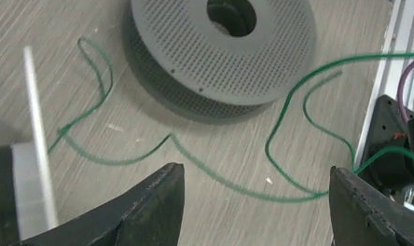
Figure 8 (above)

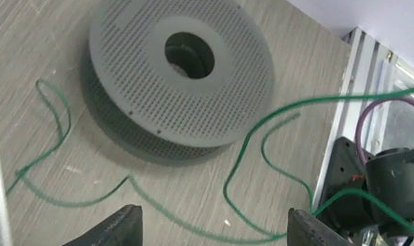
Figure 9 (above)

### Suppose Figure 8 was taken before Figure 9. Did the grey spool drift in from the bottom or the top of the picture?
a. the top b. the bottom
a.

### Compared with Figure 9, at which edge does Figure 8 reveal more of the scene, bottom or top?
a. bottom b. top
a.

